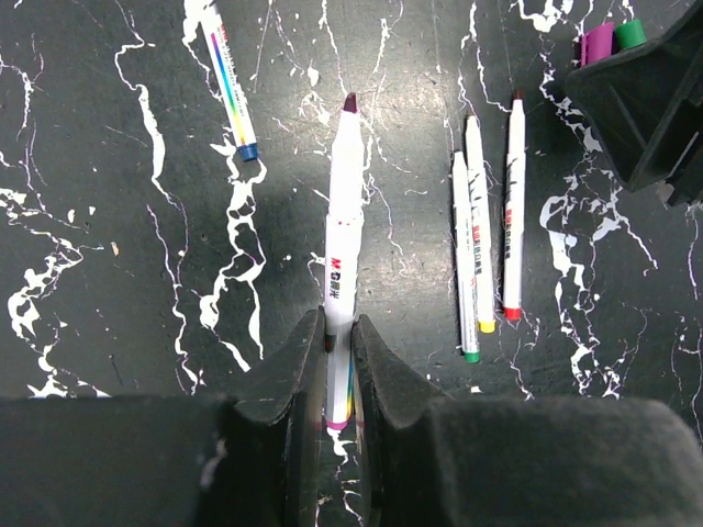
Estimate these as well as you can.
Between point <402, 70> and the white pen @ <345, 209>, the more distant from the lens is point <402, 70>.
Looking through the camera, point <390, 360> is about 10 cm away.
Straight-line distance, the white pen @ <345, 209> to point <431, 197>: 14 cm.
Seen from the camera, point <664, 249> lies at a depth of 27 cm.
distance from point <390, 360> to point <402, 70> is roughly 19 cm
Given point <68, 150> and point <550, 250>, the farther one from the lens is point <550, 250>.
